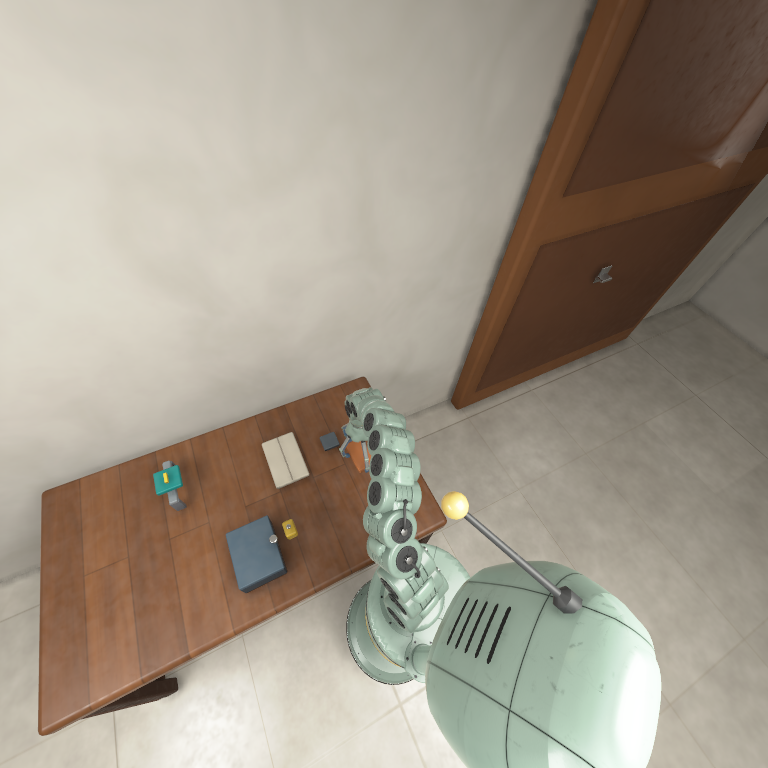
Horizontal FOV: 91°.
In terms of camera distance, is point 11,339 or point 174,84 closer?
point 174,84

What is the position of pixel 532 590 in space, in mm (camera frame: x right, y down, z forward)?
(124, 173, 313)

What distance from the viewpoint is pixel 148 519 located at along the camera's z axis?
142.2 centimetres

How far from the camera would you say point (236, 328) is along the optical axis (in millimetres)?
1426

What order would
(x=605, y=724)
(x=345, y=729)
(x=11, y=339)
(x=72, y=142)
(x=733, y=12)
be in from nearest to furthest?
(x=605, y=724), (x=72, y=142), (x=11, y=339), (x=733, y=12), (x=345, y=729)

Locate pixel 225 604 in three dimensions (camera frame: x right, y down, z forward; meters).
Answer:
(-0.540, 0.751, 1.277)

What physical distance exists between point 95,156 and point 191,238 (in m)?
0.274

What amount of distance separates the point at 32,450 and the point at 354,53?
5.689 ft

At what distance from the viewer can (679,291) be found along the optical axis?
3.359 metres

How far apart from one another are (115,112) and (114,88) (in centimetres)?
4.6

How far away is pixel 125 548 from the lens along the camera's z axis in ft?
4.463

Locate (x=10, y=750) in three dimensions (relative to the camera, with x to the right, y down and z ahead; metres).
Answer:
(-1.636, 1.605, 1.641)

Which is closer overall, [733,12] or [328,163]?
[328,163]

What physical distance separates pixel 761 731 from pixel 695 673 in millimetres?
314

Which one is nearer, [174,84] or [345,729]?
[174,84]

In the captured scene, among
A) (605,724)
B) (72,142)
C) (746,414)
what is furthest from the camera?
(746,414)

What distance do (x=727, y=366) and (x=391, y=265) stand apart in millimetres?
3353

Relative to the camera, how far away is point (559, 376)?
3.031 metres

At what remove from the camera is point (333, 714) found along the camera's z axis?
5.799 feet

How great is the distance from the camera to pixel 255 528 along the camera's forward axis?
4.382ft

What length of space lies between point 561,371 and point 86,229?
3.066 metres

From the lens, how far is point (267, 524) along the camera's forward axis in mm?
1346

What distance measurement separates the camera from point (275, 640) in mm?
1920
